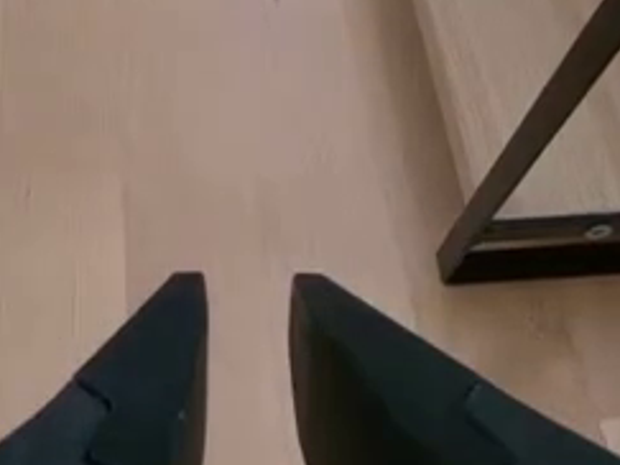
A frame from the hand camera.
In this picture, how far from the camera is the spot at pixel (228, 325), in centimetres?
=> Approximately 26.8 centimetres
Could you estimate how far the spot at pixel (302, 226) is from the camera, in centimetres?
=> Approximately 28.8 centimetres
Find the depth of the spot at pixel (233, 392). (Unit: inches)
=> Approximately 10.1 inches
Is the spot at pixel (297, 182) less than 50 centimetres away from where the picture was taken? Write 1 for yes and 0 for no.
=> 1
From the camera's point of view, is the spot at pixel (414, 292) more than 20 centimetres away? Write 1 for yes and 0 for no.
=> 1
